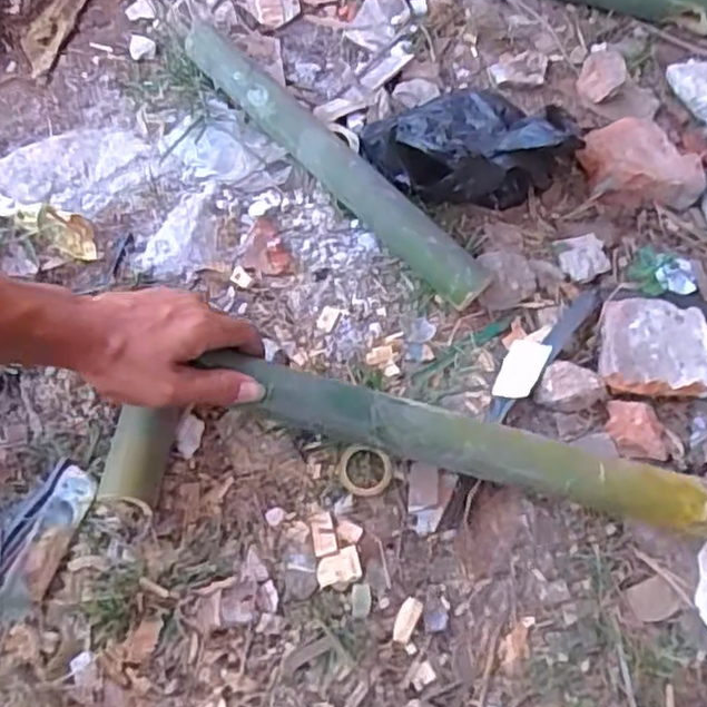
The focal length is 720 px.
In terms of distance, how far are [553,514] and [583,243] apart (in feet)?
0.809

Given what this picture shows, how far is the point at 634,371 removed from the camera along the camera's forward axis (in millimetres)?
616

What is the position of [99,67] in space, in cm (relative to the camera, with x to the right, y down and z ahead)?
(-26.5, -29.8, 71.8)

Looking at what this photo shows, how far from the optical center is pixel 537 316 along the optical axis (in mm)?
665

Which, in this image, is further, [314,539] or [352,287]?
[352,287]

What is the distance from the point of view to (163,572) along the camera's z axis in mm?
552

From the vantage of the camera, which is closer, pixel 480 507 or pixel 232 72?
pixel 480 507

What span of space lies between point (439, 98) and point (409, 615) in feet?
1.564

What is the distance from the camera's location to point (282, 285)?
0.648 m

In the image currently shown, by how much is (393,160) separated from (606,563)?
37.2 centimetres

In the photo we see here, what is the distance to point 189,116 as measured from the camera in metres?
0.685

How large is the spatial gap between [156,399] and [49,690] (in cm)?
20.3

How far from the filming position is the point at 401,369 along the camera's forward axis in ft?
2.052

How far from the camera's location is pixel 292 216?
675 mm

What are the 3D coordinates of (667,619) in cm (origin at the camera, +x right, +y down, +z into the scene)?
(23.4, 19.5, 57.6)

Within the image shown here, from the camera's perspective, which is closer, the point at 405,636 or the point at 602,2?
the point at 405,636

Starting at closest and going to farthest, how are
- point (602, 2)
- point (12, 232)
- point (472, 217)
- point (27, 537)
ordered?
point (27, 537)
point (12, 232)
point (472, 217)
point (602, 2)

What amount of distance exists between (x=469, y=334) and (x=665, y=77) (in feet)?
1.303

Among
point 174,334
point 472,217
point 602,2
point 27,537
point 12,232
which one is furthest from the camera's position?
point 602,2

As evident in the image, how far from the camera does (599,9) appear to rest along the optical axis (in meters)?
0.801

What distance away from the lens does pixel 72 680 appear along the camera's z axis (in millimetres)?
508

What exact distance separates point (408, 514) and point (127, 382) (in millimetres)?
244

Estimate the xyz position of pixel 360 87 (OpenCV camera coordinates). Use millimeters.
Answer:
(7, -279, 726)
